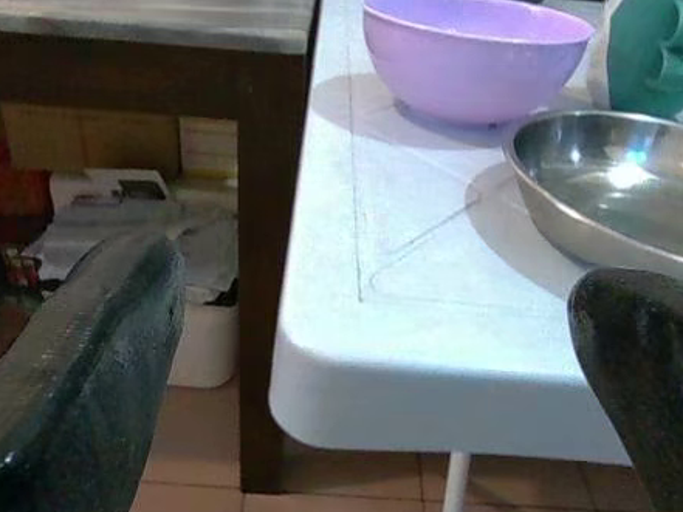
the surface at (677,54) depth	37 centimeters.
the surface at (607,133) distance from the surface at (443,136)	9 centimeters.
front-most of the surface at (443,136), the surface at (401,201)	The surface at (401,201).
